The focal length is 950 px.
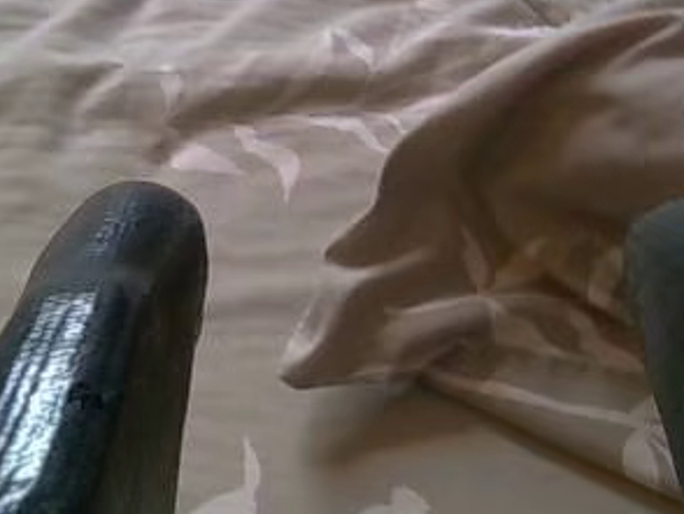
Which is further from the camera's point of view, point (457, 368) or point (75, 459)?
point (457, 368)

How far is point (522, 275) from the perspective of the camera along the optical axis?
0.343 meters

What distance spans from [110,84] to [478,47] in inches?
6.91

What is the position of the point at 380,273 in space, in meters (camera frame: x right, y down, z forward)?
(0.013, 0.005, 0.336)

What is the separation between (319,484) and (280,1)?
248 mm

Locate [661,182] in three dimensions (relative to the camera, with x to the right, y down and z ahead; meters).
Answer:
(0.103, -0.024, 0.301)

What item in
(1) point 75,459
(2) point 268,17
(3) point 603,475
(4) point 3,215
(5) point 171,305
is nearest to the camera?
(1) point 75,459

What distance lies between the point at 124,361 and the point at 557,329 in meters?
0.289

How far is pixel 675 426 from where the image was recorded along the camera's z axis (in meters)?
0.096

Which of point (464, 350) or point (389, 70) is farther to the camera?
point (389, 70)

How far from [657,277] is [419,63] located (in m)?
0.352

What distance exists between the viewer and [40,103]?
434 mm

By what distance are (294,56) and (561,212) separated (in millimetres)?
170

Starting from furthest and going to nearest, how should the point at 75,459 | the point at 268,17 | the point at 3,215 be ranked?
the point at 268,17
the point at 3,215
the point at 75,459

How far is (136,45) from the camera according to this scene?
0.452 meters

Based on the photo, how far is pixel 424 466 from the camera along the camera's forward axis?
13.09 inches

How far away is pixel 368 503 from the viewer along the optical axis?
32.6cm

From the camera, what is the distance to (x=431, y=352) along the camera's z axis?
0.339 meters

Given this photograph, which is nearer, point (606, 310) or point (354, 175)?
point (606, 310)

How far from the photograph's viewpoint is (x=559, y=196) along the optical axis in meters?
0.327

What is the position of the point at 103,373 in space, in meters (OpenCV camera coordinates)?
(-0.017, 0.008, 0.066)

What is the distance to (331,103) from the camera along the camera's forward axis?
42.6 cm

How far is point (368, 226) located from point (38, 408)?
0.903 feet
